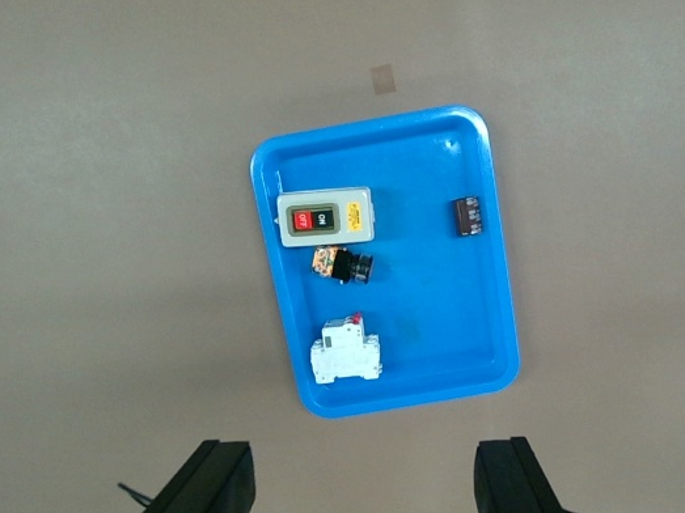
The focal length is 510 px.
**Question:** Ignore everything else; how wide is the blue tray at column 435, row 301 (centimetres)?
**Answer:** About 26.5 cm.

